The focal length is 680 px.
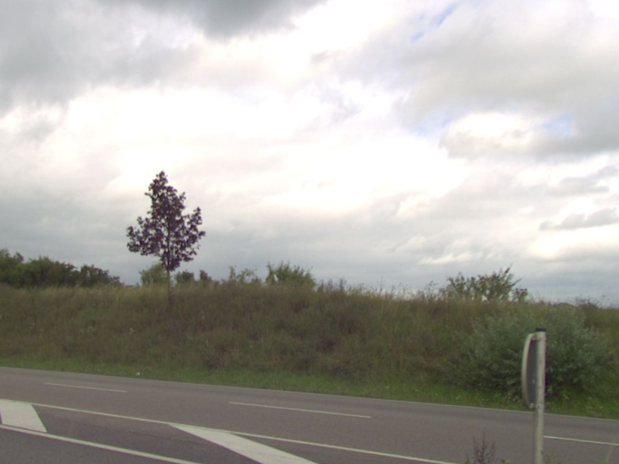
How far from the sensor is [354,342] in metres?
21.3

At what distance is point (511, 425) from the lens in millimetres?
11391

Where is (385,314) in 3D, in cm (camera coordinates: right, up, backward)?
(245, -265, -2297)

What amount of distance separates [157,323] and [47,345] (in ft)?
19.0

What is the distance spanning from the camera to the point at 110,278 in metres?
40.9

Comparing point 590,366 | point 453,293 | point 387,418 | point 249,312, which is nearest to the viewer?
point 387,418

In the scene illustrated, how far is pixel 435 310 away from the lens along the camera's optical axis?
74.7 feet

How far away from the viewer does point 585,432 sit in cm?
1097

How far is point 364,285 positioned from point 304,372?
6.38m

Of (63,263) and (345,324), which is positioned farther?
(63,263)

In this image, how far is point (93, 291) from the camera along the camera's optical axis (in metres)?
39.9

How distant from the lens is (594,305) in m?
20.0

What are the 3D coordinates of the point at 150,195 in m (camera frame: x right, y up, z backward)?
(-6.87, 1.56, -29.04)

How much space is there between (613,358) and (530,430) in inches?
318

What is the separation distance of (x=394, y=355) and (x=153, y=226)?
12.5 m

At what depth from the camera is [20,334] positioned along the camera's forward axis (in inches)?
1231

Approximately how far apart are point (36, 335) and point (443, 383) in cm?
2024

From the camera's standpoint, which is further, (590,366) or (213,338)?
(213,338)

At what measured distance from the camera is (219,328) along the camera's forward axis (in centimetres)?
2492

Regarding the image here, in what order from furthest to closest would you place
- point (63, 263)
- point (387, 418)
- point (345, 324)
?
point (63, 263), point (345, 324), point (387, 418)

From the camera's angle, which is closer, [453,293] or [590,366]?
[590,366]

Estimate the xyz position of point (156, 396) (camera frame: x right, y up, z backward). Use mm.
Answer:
(-3334, -3476, -14388)

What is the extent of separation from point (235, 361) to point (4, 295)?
2082 centimetres
